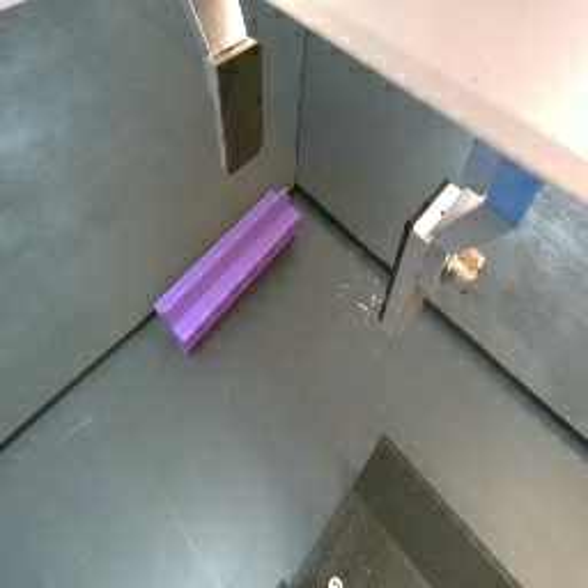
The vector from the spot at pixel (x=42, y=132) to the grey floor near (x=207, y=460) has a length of 24 cm.
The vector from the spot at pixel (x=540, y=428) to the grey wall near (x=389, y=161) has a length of 22 cm.
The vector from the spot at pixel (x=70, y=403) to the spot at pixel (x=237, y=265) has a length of 17 cm.
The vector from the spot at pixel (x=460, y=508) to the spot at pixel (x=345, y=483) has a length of 8 cm.
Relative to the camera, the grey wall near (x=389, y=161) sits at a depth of 35 cm.
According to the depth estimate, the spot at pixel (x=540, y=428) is 29 cm from the camera.
